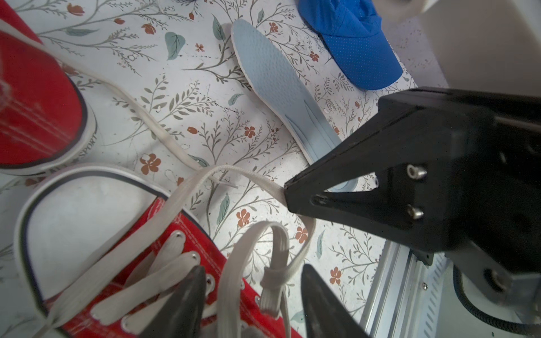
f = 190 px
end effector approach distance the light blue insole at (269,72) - 0.19 metres.
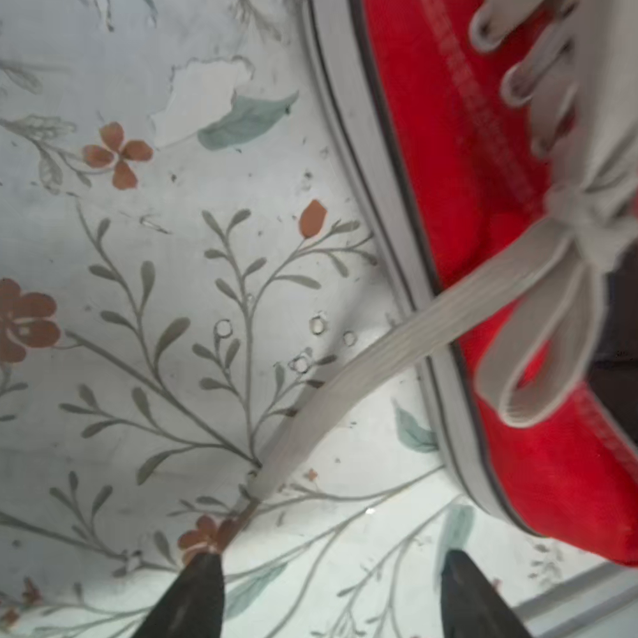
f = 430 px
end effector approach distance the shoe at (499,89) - 0.06 metres.
